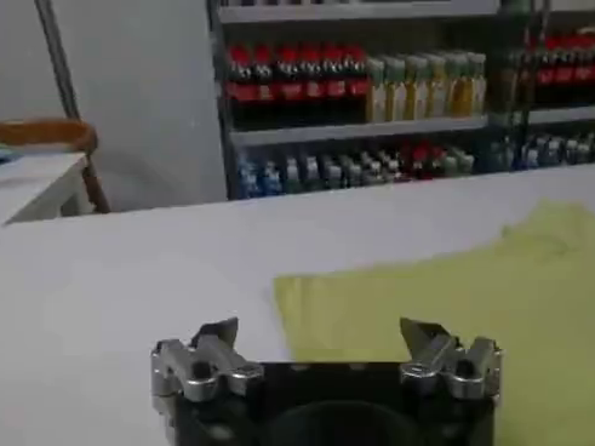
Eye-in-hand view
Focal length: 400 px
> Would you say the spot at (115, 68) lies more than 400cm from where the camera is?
No
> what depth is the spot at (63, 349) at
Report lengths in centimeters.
33.2
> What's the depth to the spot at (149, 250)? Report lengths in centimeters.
48.3
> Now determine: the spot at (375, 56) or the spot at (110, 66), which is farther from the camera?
spot at (110, 66)
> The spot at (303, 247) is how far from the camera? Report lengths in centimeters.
47.1
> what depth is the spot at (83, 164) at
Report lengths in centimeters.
87.2
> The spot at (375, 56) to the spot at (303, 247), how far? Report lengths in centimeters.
112.3
